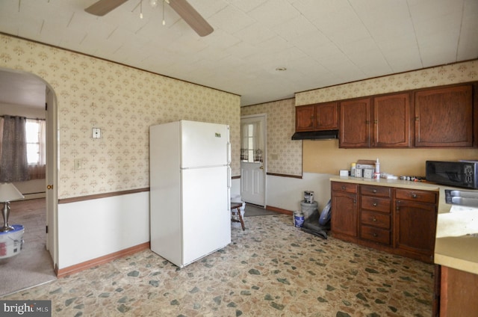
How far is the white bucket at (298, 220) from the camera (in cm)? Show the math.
Edges: (298, 211), (298, 227)
Physical size ≈ 28.7 cm
Apparent size = 227 - 211 = 16 px
Focal length ≈ 220 px
Distance = focal length * physical size / apparent size = 220 * 28.7 / 16 = 394.6 cm
